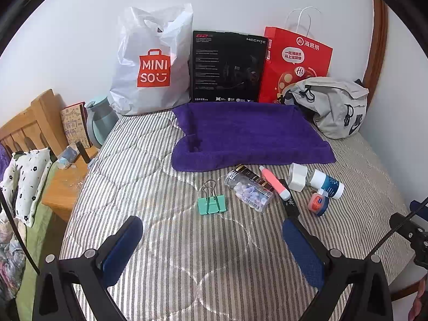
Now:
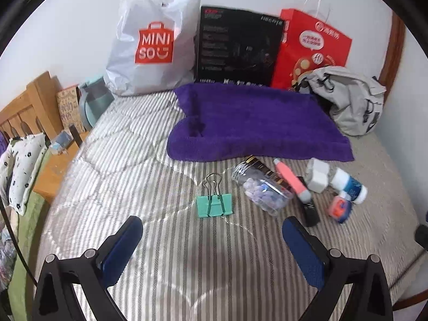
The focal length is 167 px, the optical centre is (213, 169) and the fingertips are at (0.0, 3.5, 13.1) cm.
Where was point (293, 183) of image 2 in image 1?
[275, 184]
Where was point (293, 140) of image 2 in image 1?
[278, 149]
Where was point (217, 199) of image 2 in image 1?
[213, 200]
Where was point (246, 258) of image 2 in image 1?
[239, 244]
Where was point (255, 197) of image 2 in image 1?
[244, 197]
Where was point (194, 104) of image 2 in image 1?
[191, 122]
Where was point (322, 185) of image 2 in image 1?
[301, 185]
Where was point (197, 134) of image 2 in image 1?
[195, 149]
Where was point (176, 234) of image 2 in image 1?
[183, 228]
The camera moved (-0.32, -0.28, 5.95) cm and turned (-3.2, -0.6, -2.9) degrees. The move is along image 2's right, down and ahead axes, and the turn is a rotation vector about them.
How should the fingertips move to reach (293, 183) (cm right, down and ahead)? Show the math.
Match in image 1: (275, 184)
Lens distortion: too large to triangulate
Estimated depth ≈ 21.5 cm
Right of the camera ≈ 11.3 cm
Down from the camera ≈ 1.9 cm
From the fingertips = (right, down, depth) − fingertips = (11.3, 1.9, 21.5) − (0.0, 3.5, 13.1) = (11.3, -1.6, 8.4) cm
Is that point where the fingertips would close? no
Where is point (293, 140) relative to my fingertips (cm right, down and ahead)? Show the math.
Match in image 1: (278, 149)
Lens distortion: too large to triangulate
Estimated depth ≈ 24.2 cm
Right of the camera ≈ 12.8 cm
Down from the camera ≈ -4.7 cm
From the fingertips = (right, down, depth) − fingertips = (12.8, -4.7, 24.2) − (0.0, 3.5, 13.1) = (12.8, -8.2, 11.1) cm
Is that point where the fingertips would close? no
